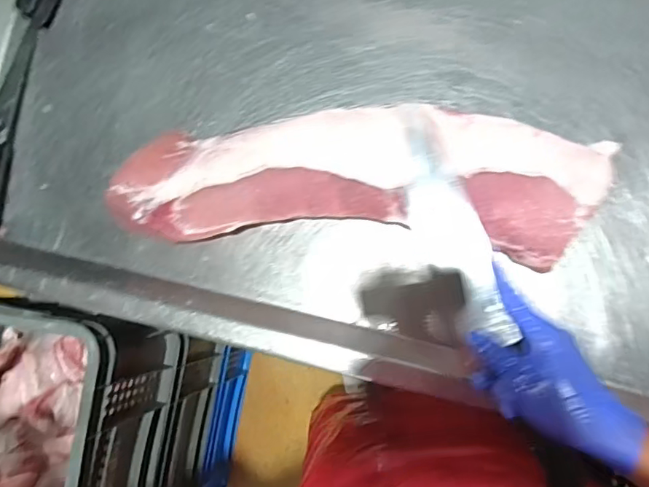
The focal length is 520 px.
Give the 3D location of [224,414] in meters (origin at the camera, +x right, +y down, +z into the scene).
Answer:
(-0.251, 0.429, 1.312)

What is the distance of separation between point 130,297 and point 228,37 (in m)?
0.317

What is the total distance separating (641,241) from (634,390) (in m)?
0.147

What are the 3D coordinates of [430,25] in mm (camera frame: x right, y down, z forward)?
(115, -236, 567)

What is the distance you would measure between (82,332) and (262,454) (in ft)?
2.662

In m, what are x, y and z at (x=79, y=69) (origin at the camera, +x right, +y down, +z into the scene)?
(-0.294, -0.208, 0.625)

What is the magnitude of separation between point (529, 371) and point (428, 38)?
0.362 metres

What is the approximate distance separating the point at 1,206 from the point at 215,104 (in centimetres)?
28.0

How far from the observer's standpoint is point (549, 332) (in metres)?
0.425

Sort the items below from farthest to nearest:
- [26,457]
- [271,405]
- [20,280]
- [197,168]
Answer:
[271,405] → [26,457] → [20,280] → [197,168]

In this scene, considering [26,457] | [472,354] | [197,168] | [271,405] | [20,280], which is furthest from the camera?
[271,405]

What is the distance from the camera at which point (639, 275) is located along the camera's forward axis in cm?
52.4

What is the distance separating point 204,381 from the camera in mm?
1123

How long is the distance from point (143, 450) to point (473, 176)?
0.715 meters

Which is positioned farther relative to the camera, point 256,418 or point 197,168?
point 256,418

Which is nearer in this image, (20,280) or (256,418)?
(20,280)

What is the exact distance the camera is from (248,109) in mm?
592

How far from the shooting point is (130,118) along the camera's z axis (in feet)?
2.019

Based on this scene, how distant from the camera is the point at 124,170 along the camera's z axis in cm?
54.4

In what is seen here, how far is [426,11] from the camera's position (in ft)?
1.859

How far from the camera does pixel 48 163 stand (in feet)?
2.035

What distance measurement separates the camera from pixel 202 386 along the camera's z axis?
111.4cm

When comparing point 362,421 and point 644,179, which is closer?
point 644,179
